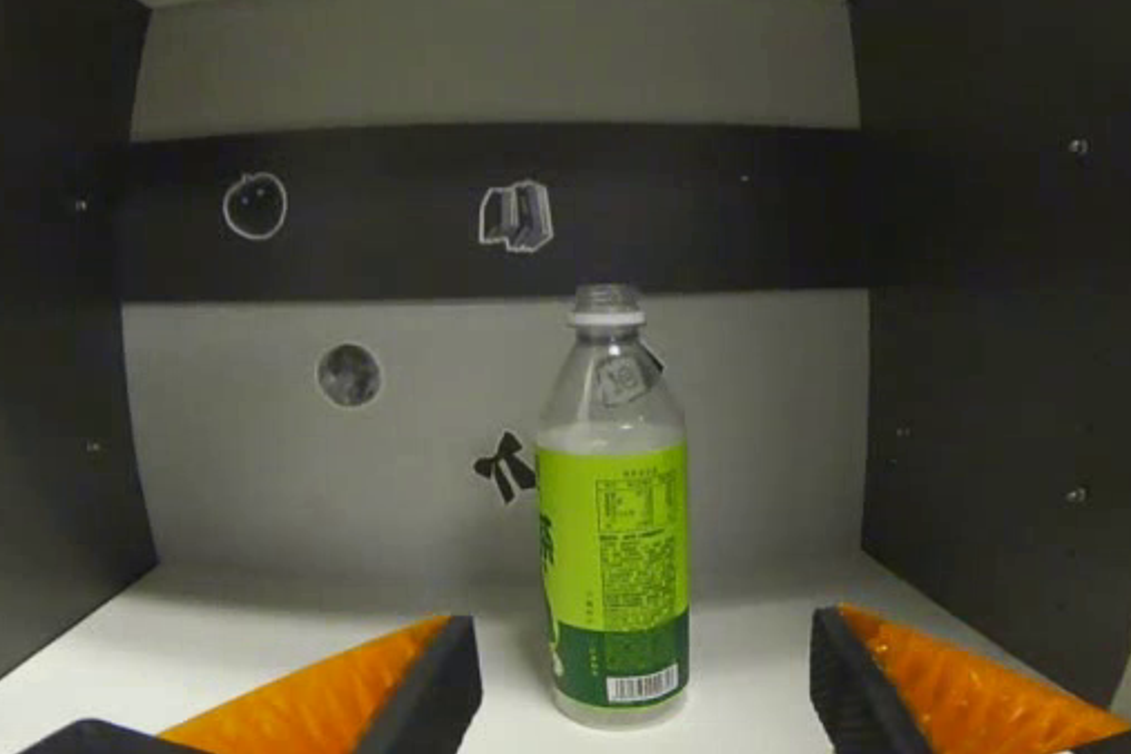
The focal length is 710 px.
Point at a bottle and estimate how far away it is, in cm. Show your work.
Pixel: (612, 429)
Endpoints: (539, 507), (686, 502)
Apparent size = sqrt((686 - 539)^2 + (507 - 502)^2) = 147 px
True size ≈ 5.8 cm
Depth = focal length * true size / apparent size = 710 * 5.8 / 147 = 28.0 cm
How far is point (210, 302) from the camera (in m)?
0.395
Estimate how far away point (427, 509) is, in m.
0.418
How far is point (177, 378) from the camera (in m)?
0.389
